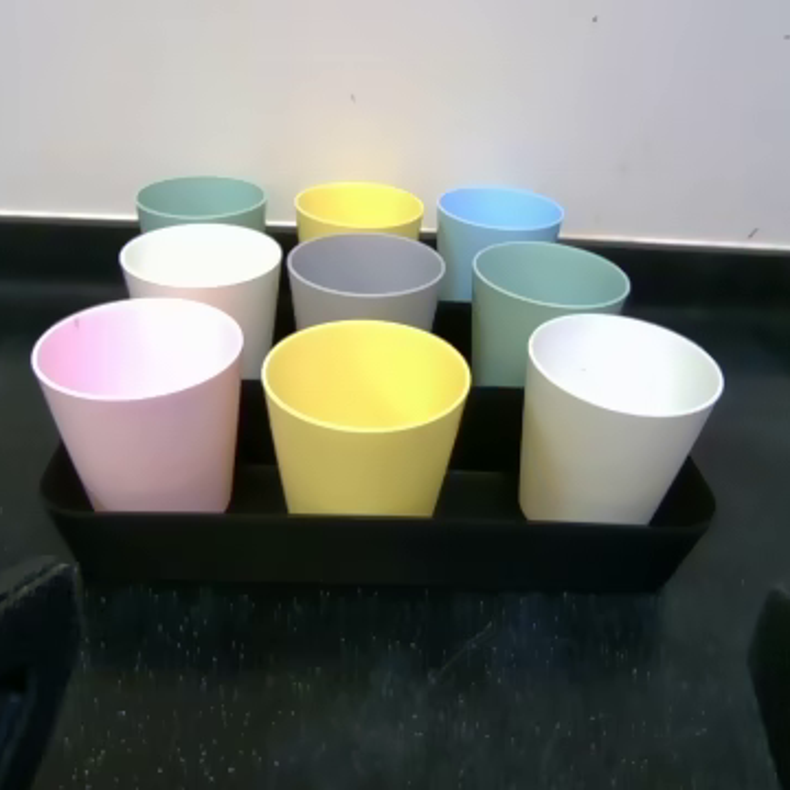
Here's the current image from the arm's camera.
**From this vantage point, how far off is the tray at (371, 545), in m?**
Approx. 0.263 meters

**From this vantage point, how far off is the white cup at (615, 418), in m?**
Approx. 0.244 meters

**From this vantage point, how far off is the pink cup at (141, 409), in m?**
Approx. 0.236 meters

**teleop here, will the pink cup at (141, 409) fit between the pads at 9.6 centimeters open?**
Yes

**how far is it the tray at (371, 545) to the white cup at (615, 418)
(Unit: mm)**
Approx. 98 millimeters

